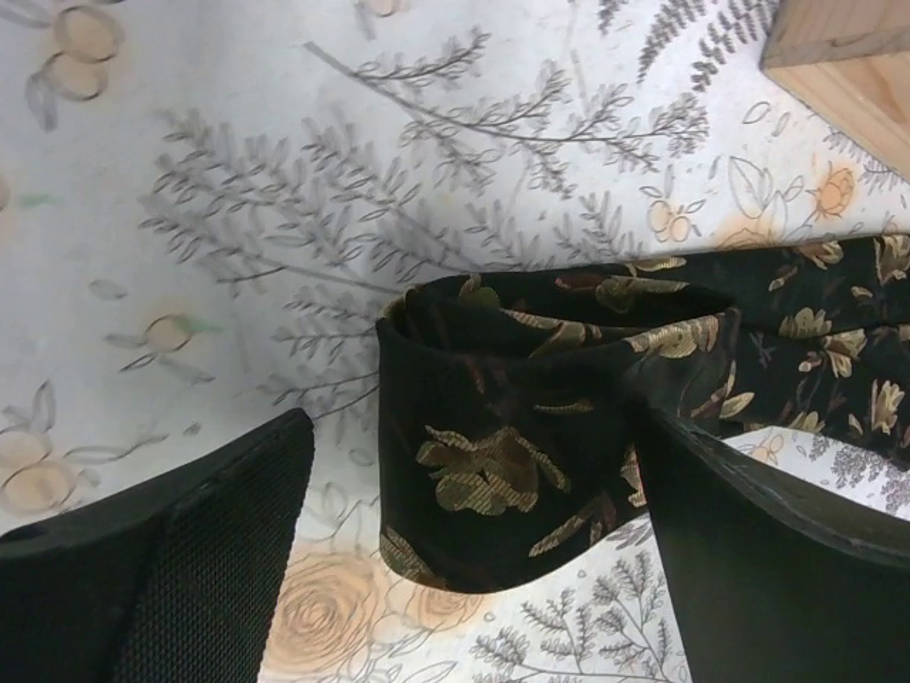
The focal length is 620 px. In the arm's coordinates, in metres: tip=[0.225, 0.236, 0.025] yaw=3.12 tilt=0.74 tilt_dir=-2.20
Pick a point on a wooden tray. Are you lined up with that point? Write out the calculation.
Wooden tray: pixel (907, 114)
Where the gripper would land, going straight down: (474, 424)
Error right in the image ≈ 0.147 m
Error up in the image ≈ 0.075 m
Image right, in the arm's axes = (cos(yaw), sin(yaw)) = (cos(3.12), sin(3.12)) = (-1.000, 0.022)
Image up, in the arm's axes = (-sin(yaw), cos(yaw)) = (-0.022, -1.000)
Move = error right × image right + error up × image up = 0.147 × (-1.000, 0.022) + 0.075 × (-0.022, -1.000) = (-0.149, -0.072) m
New position = tip + move = (0.225, 0.236) + (-0.149, -0.072) = (0.076, 0.164) m
Distance to move = √((-0.149)² + (-0.072)²) = 0.165 m
Lined up (within 0.02 m)? 0.165 ≥ 0.02, so no
